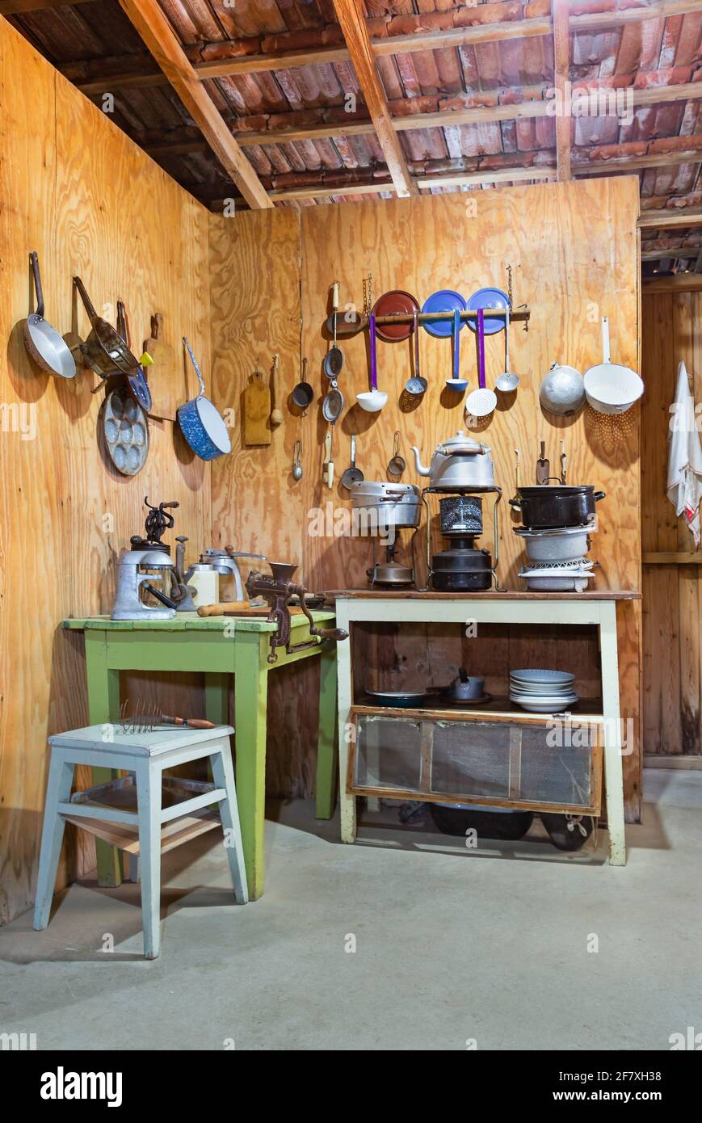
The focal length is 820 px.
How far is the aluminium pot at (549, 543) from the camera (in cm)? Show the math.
Edges: (513, 533), (594, 530)
Real span ≈ 30.6 cm
Apparent span = √((594 − 513)² + (533 − 530)²) = 81 px
Distance from the camera = focal length × real span / apparent span = 820 × 30.6 / 81 = 309.8 cm
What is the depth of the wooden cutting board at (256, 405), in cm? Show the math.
Edges: (256, 371), (256, 448)
Real span ≈ 36.3 cm
Apparent span = 448 − 371 = 77 px
Distance from the camera = focal length × real span / apparent span = 820 × 36.3 / 77 = 386.6 cm
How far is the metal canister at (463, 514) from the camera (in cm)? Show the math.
Edges: (439, 516), (482, 516)
Real span ≈ 17.2 cm
Apparent span = 482 − 439 = 43 px
Distance from the camera = focal length × real span / apparent span = 820 × 17.2 / 43 = 328.0 cm
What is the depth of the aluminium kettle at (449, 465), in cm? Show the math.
Edges: (414, 462), (493, 462)
Real span ≈ 30.7 cm
Apparent span = 493 − 414 = 79 px
Distance from the camera = focal length × real span / apparent span = 820 × 30.7 / 79 = 318.7 cm
